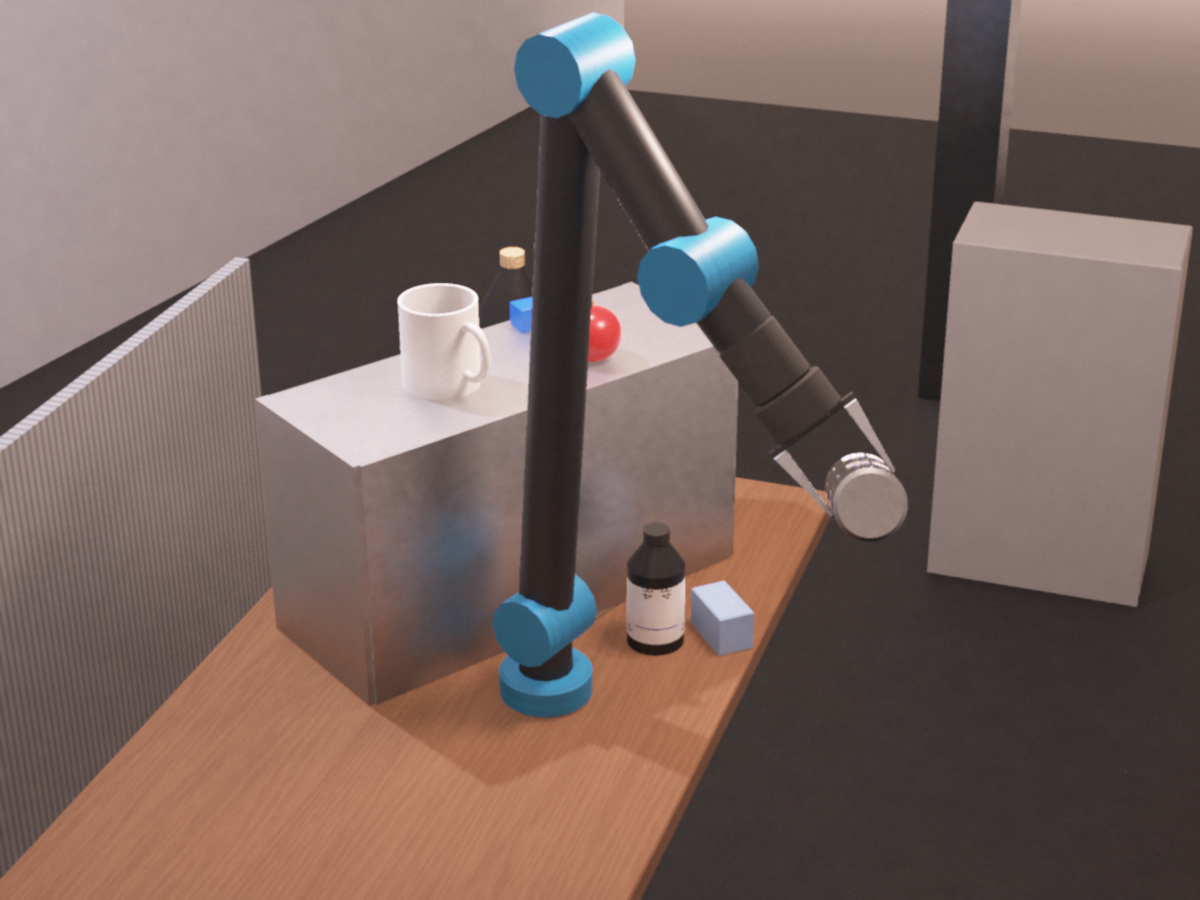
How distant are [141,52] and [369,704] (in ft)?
11.24

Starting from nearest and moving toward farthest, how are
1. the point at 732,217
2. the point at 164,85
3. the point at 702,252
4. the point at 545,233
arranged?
the point at 702,252, the point at 545,233, the point at 164,85, the point at 732,217

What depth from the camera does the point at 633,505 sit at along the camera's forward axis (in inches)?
93.01

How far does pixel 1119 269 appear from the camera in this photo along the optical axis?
387.1cm

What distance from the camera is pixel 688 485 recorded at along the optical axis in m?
2.41

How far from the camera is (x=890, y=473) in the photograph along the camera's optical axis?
6.006ft

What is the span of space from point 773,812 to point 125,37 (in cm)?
275.7

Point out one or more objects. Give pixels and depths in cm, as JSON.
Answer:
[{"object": "mug", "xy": [441, 342], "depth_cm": 219.6}, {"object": "block", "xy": [722, 618], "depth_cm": 229.2}]

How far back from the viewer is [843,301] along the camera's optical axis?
18.198 ft

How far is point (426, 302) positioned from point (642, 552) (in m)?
0.36

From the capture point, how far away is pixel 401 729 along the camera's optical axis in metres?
2.19

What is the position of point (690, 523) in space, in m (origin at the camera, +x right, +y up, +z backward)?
(0.106, -0.086, -2.434)

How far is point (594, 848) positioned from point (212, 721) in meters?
0.46

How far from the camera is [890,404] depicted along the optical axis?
5.00m

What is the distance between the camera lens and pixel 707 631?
7.642ft

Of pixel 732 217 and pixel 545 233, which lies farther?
pixel 732 217

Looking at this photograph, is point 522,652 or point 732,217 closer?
point 522,652

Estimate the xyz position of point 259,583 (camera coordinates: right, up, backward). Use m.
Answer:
(-0.489, -0.192, -2.974)
